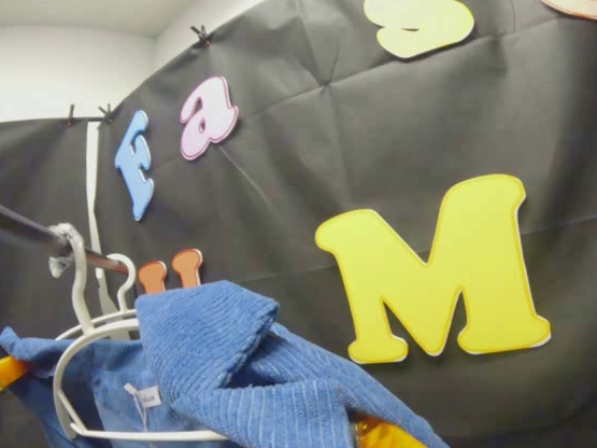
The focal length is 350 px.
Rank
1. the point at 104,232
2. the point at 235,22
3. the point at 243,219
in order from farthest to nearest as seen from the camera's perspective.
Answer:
1. the point at 104,232
2. the point at 235,22
3. the point at 243,219

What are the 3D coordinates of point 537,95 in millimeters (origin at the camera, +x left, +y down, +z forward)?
(-359, -248, 409)

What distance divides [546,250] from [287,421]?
1.536 ft

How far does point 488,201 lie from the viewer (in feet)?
1.460

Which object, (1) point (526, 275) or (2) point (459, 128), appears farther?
(2) point (459, 128)

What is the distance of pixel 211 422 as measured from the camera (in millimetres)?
98

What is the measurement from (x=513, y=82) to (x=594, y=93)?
0.139 m

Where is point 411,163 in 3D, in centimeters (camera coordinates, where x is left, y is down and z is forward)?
(-17.9, -11.6, 52.8)

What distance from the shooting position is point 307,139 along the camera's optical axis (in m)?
0.650

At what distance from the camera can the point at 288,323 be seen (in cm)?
65.0

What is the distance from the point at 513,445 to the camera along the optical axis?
381mm

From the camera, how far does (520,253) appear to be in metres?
0.415

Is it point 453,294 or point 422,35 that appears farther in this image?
point 422,35

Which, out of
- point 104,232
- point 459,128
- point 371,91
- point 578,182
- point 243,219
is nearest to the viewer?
point 578,182

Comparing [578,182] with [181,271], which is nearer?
[578,182]

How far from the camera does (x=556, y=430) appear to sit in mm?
345

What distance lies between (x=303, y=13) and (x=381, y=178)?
526 mm

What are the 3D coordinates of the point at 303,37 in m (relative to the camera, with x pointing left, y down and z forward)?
(0.001, -0.487, 0.679)

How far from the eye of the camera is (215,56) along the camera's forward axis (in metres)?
0.837

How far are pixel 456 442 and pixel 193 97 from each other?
108.5 cm

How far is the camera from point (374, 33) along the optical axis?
58.2 cm

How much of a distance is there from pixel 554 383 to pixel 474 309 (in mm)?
199

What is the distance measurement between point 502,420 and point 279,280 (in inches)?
20.10
